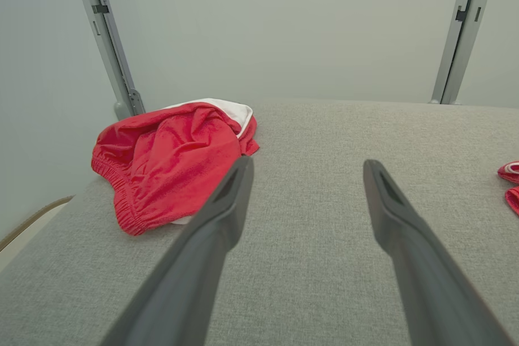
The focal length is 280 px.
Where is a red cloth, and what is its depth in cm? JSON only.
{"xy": [177, 174], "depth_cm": 25.3}
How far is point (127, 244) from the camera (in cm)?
23.9
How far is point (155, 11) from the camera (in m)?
0.776
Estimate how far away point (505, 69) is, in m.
0.772
